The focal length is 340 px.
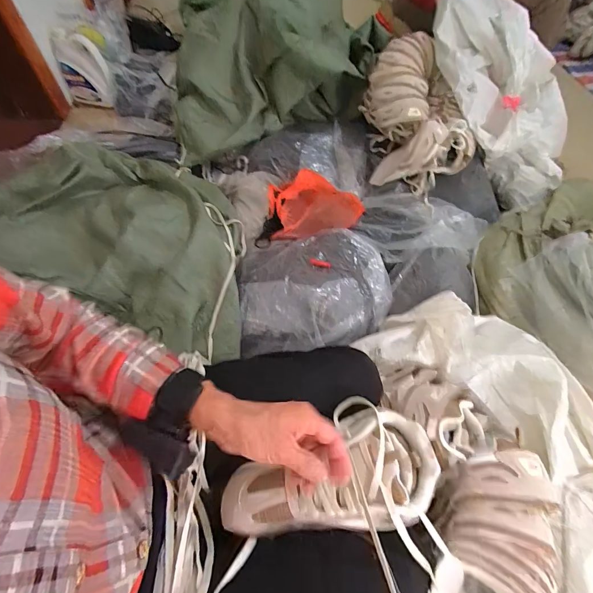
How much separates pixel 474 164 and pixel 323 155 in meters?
0.51

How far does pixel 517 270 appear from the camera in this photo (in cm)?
87.1

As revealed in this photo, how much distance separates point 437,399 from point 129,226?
750mm

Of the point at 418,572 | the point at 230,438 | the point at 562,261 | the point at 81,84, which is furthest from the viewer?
the point at 81,84

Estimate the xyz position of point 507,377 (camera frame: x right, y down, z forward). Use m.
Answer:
(0.473, 0.178, 0.734)

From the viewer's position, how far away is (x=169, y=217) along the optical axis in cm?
81.8

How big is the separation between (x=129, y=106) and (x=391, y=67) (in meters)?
0.98

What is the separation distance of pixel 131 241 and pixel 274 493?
646 millimetres

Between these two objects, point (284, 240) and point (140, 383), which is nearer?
point (140, 383)

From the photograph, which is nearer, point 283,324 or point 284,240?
point 283,324

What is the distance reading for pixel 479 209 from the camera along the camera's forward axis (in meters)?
1.05

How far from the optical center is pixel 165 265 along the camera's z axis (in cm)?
76.5

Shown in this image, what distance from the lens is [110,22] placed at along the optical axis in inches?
50.27

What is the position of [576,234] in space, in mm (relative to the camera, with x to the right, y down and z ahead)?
(766, -173, 874)

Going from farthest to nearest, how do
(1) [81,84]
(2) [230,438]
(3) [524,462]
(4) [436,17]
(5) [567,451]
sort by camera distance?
(1) [81,84]
(4) [436,17]
(5) [567,451]
(3) [524,462]
(2) [230,438]

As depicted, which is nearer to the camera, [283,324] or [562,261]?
[283,324]

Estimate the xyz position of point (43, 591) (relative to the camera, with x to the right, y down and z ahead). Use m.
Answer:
(-0.134, 0.156, 0.192)

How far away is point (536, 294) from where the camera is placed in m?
0.82

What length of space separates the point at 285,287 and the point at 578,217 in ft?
2.85

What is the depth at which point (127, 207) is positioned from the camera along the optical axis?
0.82 meters

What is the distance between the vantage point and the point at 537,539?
404 millimetres

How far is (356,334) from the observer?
767mm

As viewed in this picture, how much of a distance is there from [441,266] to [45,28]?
1.55 meters
